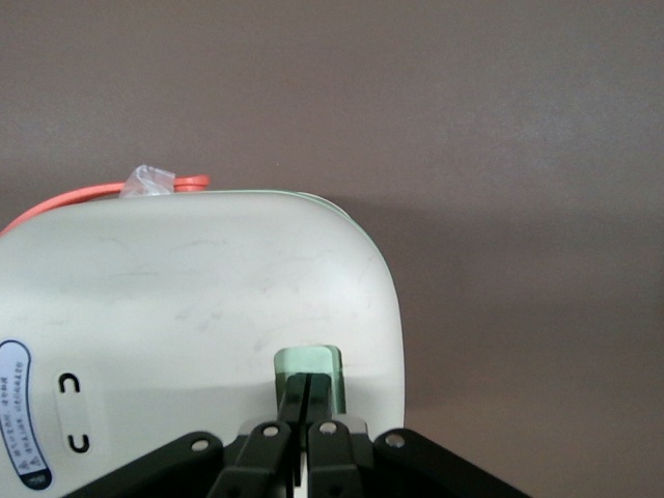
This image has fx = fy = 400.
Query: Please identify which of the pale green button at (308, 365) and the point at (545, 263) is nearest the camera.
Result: pale green button at (308, 365)
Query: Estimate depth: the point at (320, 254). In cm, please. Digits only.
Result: 14.9
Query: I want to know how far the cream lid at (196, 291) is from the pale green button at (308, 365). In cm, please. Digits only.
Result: 5.0
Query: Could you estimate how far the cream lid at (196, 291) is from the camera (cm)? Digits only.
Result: 14.7
